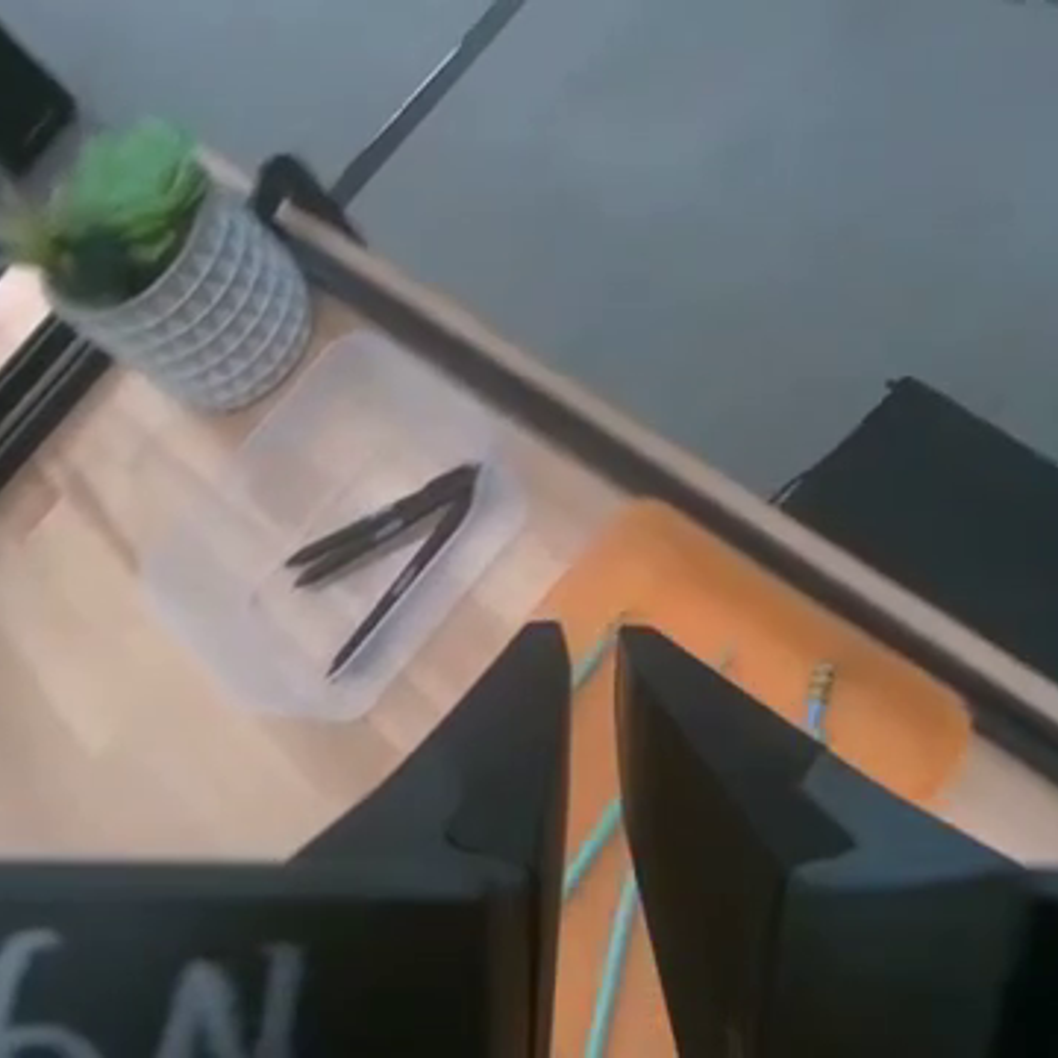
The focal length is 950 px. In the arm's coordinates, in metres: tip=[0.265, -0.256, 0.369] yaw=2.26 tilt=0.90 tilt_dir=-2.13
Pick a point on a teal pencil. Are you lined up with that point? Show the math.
Teal pencil: at (615, 953)
Going straight down, the gripper lands at: (840, 927)
Offset right in the picture ≈ -0.102 m
Offset up in the picture ≈ -0.008 m
Picture right, in the arm's axes = (cos(yaw), sin(yaw)) = (cos(2.26), sin(2.26)) = (-0.636, 0.772)
Picture up, in the arm's axes = (-sin(yaw), cos(yaw)) = (-0.772, -0.636)
Move = offset right × picture right + offset up × picture up = -0.102 × (-0.636, 0.772) + (-0.008) × (-0.772, -0.636) = (0.071, -0.074) m
Target = tip + move = (0.265, -0.256) + (0.071, -0.074) = (0.336, -0.330) m
Length of the move = √(0.071² + (-0.074)²) = 0.103 m
Lined up (within 0.02 m)? 0.103 ≥ 0.02, so no
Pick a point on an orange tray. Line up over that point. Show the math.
Orange tray: at (662, 574)
Going straight down, the gripper lands at: (840, 927)
Offset right in the picture ≈ -0.063 m
Offset up in the picture ≈ 0.172 m
Picture right, in the arm's axes = (cos(yaw), sin(yaw)) = (cos(2.26), sin(2.26)) = (-0.636, 0.772)
Picture up, in the arm's axes = (-sin(yaw), cos(yaw)) = (-0.772, -0.636)
Move = offset right × picture right + offset up × picture up = -0.063 × (-0.636, 0.772) + 0.172 × (-0.772, -0.636) = (-0.093, -0.158) m
Target = tip + move = (0.265, -0.256) + (-0.093, -0.158) = (0.172, -0.414) m
Length of the move = √((-0.093)² + (-0.158)²) = 0.183 m
Already lined up (within 0.02 m)? 0.183 ≥ 0.02, so no
